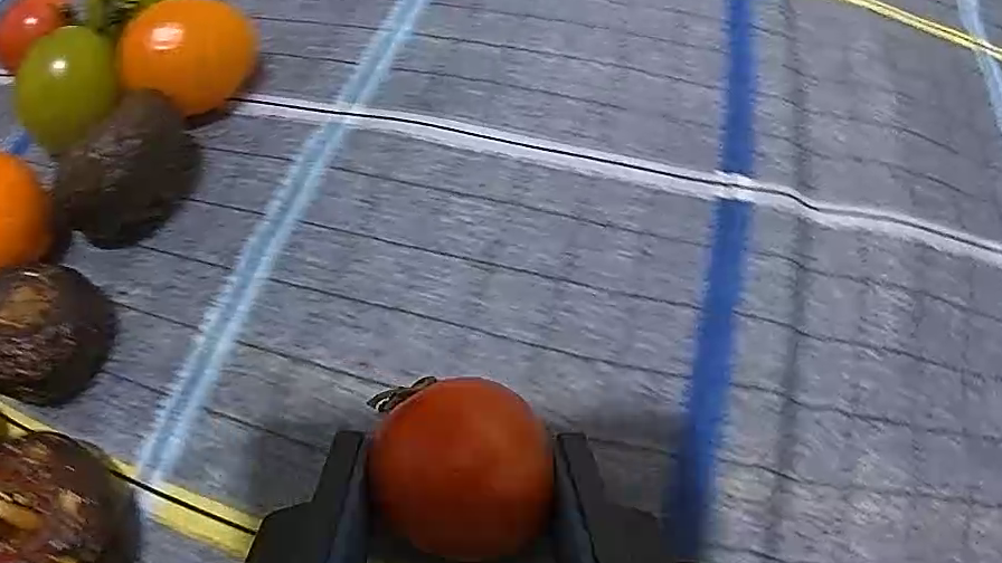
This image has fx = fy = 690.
The red tomato at (460, 458) measures 3.0 cm across.
The distance from the camera to the orange tomato at (192, 50) is 16.4 cm.
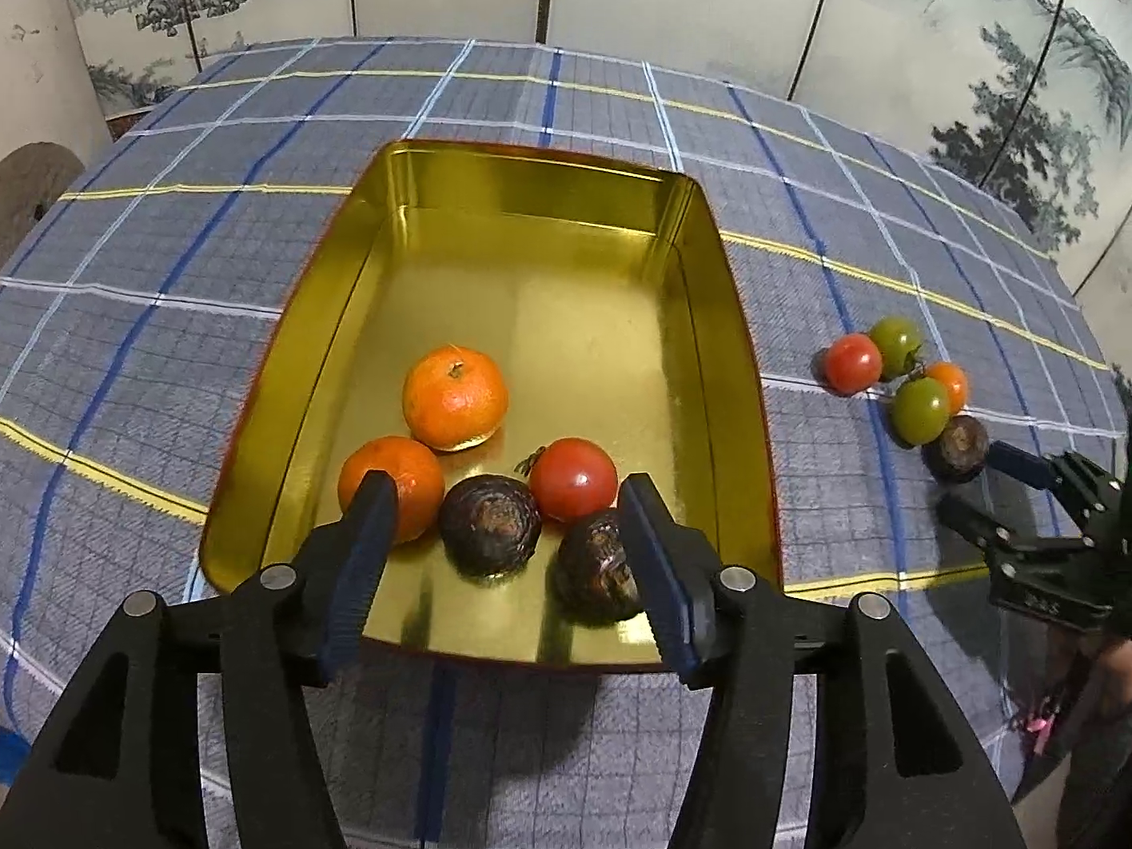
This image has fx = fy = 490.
The dark wrinkled fruit at (492, 520) measures 3.4 cm across.
The distance from the camera to the red tomato at (851, 365) is 20.6 cm.
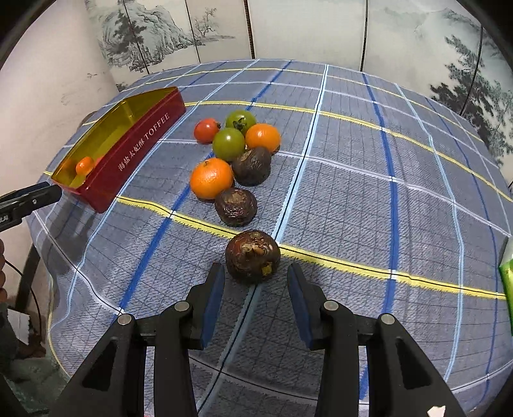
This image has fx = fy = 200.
The brown fruit at (252, 254) measures 3.6 cm across.
The distance from the camera to the brown fruit at (252, 254) is 11.7 cm.
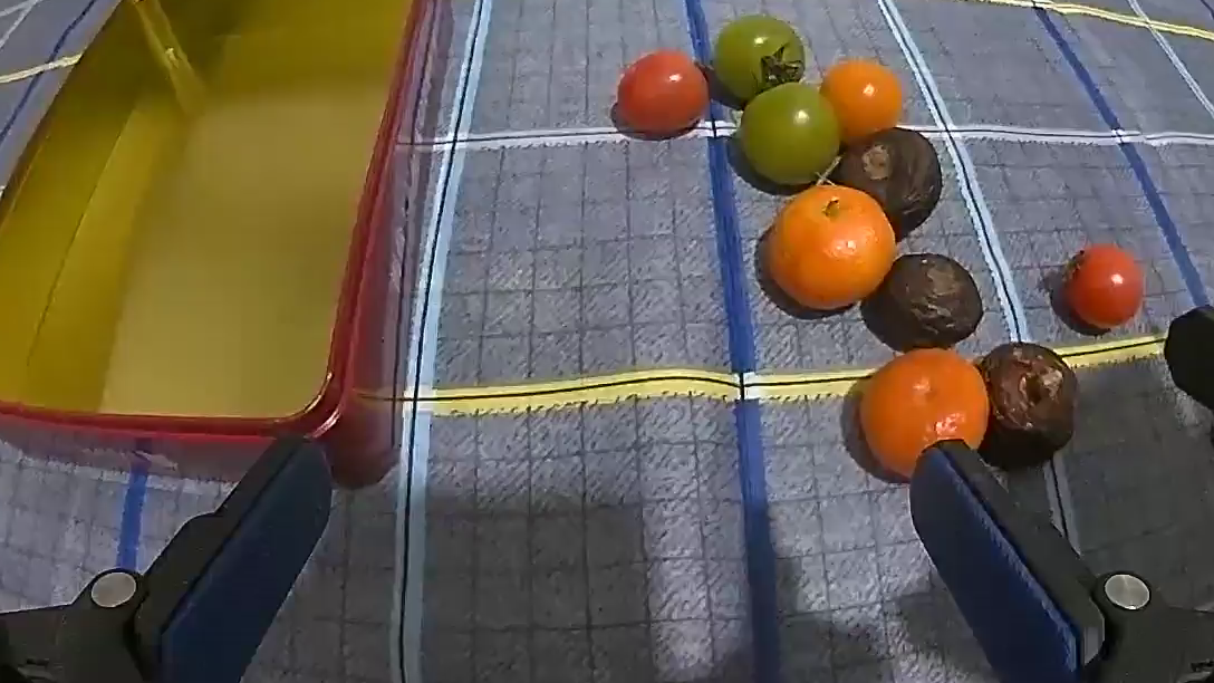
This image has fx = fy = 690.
The distance from the camera to the brown fruit at (1028, 378) is 17.8 cm.
